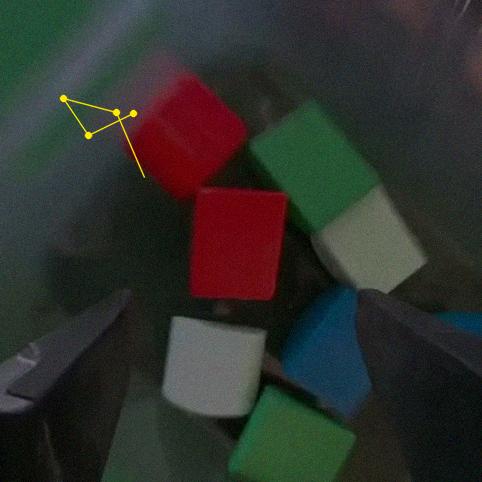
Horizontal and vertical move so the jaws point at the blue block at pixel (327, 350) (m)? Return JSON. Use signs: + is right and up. {"right_m": 0.03, "up_m": -0.03}
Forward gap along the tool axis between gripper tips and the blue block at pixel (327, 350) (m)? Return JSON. {"estimate_m": 0.03}
